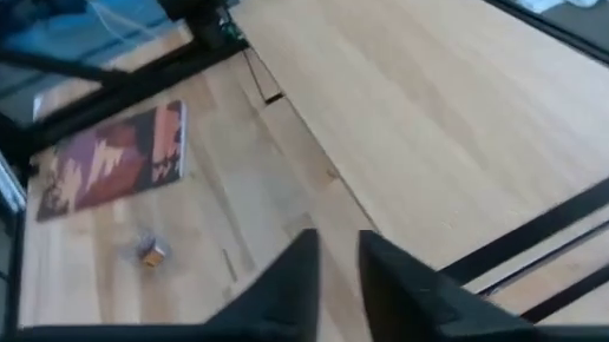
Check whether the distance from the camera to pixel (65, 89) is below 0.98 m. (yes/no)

Yes.

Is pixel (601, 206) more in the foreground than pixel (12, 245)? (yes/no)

Yes.

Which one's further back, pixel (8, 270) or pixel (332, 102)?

Pixel (8, 270) is deeper.

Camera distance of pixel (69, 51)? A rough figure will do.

That's 2.64 m.

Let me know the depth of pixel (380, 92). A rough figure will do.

About 0.30 m from the camera.

